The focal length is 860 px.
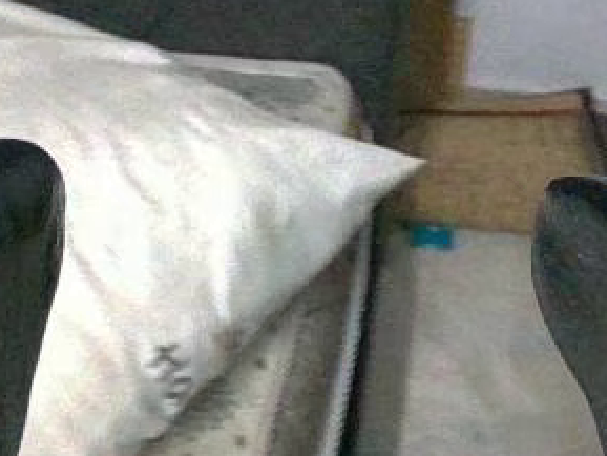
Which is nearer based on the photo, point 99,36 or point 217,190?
point 217,190

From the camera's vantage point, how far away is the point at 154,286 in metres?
0.424

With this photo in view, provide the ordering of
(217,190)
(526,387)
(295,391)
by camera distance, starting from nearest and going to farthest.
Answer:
(217,190), (295,391), (526,387)

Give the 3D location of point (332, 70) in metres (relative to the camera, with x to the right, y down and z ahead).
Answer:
(0.025, -0.138, 0.742)

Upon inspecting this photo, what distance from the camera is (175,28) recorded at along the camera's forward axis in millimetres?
748

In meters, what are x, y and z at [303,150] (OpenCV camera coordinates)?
(-0.001, -0.044, 0.487)

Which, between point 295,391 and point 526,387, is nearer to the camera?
point 295,391

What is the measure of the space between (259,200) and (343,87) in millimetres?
294

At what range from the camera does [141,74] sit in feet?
1.665

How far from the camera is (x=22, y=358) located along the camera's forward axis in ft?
0.297

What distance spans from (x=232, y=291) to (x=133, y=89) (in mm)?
137

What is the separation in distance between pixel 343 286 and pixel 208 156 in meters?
0.198

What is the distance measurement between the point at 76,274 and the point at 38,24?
20.4 centimetres

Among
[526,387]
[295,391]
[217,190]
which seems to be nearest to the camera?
[217,190]

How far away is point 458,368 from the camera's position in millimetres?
1013

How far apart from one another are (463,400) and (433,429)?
5.1 cm

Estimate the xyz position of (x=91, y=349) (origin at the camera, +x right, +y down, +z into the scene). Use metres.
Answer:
(-0.100, 0.057, 0.405)

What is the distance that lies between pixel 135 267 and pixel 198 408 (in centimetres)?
12.9

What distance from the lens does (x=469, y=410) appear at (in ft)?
3.210

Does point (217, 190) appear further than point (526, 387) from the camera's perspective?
No

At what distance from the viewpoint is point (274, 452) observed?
0.500 m

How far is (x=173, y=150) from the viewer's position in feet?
1.512

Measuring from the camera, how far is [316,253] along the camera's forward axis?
49.2 centimetres
